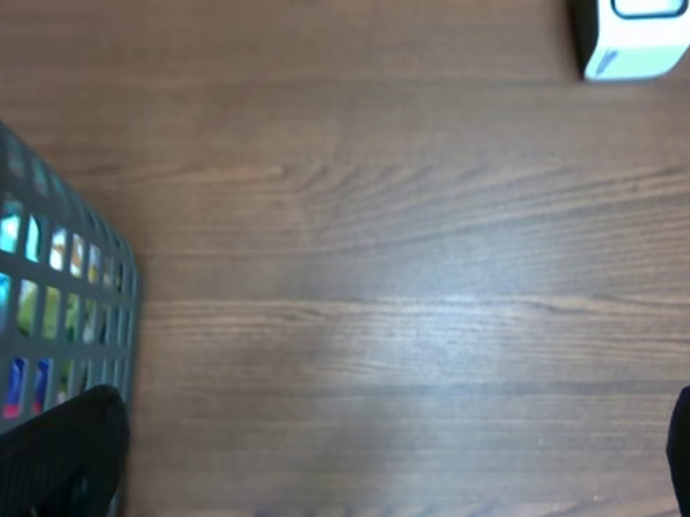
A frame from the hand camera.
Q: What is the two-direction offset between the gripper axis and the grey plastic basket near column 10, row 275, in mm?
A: left: 173 millimetres; down: 49 millimetres
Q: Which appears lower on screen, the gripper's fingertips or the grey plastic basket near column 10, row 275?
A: the gripper's fingertips
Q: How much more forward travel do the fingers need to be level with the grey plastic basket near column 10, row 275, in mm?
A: 130 millimetres
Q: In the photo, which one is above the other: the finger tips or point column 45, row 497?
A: the finger tips
